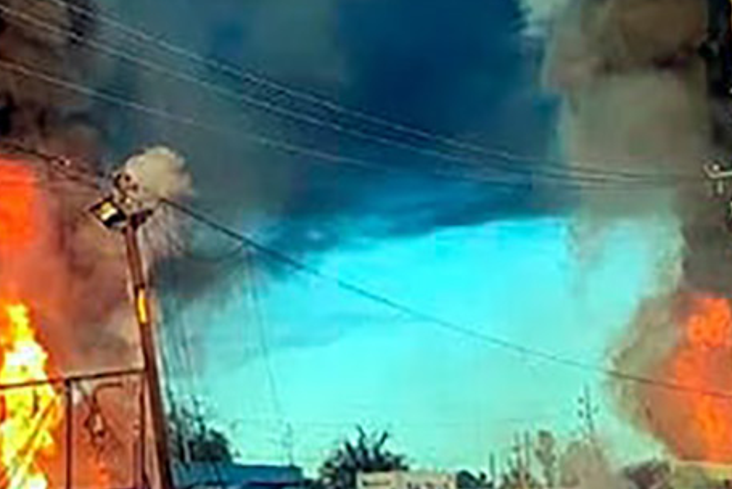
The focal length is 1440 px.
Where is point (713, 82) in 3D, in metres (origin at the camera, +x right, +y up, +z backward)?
(10.64, 4.96, -44.38)

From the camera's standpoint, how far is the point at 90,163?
33.5 m

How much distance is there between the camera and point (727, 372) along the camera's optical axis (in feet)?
149

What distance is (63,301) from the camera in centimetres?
3558

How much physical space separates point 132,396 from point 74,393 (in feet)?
3.67

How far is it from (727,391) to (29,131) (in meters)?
24.2

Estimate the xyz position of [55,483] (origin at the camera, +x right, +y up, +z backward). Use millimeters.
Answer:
(-6876, -5284, -31863)

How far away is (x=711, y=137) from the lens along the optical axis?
145ft

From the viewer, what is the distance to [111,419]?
1178 inches

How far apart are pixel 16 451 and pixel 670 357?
24198mm

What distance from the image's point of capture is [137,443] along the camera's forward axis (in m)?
24.9

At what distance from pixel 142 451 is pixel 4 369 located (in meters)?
10.00

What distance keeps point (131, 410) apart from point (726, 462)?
23.3 meters

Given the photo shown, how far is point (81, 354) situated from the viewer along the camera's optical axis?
35528 millimetres

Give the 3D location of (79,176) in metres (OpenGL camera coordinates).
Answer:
(-6.29, 1.50, -31.45)

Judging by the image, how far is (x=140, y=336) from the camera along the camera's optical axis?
2427 cm

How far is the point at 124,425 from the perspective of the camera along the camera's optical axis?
29967mm
